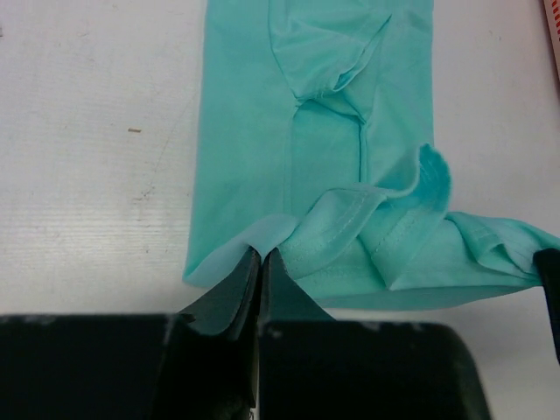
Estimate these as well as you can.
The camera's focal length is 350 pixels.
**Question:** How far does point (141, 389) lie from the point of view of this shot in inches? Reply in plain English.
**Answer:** Approximately 1.1 in.

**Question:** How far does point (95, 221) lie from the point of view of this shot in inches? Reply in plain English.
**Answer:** Approximately 10.7 in.

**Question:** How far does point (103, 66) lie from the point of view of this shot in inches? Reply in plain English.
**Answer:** Approximately 11.5 in.

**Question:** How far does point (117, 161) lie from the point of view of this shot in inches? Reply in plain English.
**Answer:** Approximately 11.2 in.

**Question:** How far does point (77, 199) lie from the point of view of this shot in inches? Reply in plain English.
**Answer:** Approximately 10.6 in.

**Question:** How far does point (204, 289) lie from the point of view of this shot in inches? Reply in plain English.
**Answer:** Approximately 11.4 in.

